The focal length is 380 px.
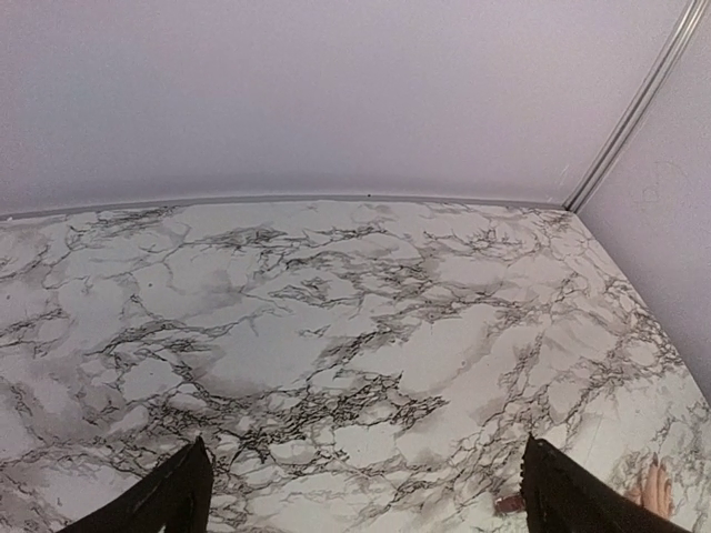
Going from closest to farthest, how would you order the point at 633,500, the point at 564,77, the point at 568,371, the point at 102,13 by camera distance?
1. the point at 102,13
2. the point at 633,500
3. the point at 568,371
4. the point at 564,77

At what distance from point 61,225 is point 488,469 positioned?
0.569 meters

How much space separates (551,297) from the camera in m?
0.534

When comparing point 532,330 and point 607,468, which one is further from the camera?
point 532,330

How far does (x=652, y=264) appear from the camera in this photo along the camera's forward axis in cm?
63.9

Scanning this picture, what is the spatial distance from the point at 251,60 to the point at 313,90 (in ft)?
0.296

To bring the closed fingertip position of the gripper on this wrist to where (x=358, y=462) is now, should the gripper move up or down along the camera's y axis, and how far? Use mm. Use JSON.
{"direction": "down", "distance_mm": 113}

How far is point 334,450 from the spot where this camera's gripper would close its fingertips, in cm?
23.6

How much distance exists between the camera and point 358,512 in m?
0.270

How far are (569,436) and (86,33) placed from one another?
71.2 centimetres

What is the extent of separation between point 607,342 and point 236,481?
0.546 m

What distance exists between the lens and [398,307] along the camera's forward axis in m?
0.437

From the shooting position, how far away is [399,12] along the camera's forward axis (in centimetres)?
38.3

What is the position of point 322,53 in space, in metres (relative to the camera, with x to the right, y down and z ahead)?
(-0.048, -0.265, 0.399)

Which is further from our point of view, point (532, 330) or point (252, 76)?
point (532, 330)

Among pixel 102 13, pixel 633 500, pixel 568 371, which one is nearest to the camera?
pixel 102 13

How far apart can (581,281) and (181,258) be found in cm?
62.6

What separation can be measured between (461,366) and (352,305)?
0.141m

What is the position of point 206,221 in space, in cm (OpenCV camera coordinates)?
(-19.7, -6.6, 44.4)

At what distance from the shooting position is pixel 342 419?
0.327 meters

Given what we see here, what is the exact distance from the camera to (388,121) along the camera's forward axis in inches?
19.96

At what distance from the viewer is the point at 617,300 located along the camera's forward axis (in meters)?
0.590

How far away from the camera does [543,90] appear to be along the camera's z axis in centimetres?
53.7

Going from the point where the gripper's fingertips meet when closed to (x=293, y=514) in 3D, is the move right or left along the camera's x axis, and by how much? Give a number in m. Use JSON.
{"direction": "left", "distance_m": 0.056}

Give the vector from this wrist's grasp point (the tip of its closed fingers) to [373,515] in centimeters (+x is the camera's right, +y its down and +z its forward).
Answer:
(0.9, 15.1, 17.8)

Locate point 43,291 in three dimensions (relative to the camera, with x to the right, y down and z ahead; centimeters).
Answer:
(-34.9, 1.9, 30.9)

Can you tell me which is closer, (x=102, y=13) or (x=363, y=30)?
(x=102, y=13)
